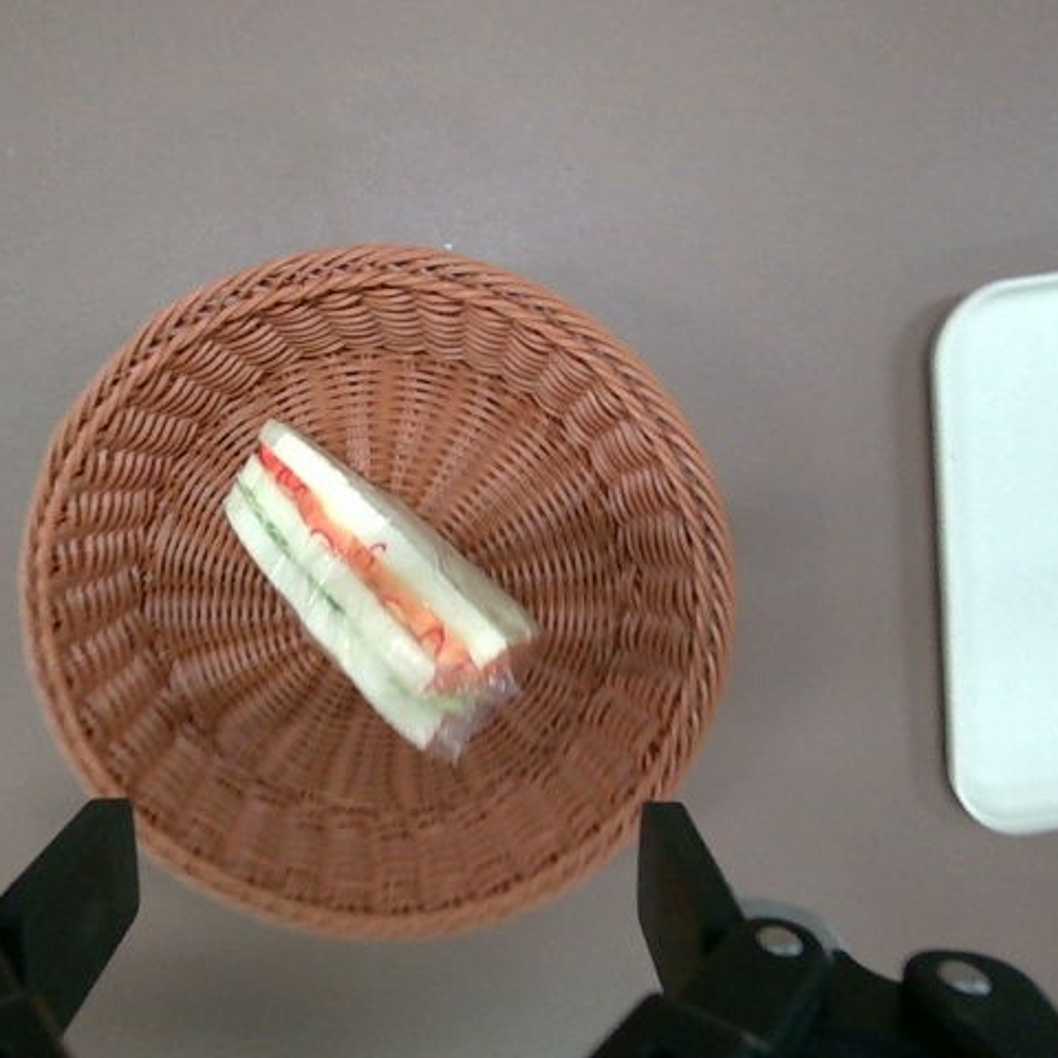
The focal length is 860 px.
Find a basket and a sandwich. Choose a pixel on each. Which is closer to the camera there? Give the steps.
Basket: pixel (168, 664), depth: about 39.9 cm
Sandwich: pixel (375, 583), depth: about 30.3 cm
Comparison: 30.3 < 39.9
Closer to the camera: sandwich
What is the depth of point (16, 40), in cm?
36.2
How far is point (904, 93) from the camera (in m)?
0.373
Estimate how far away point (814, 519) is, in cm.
40.4
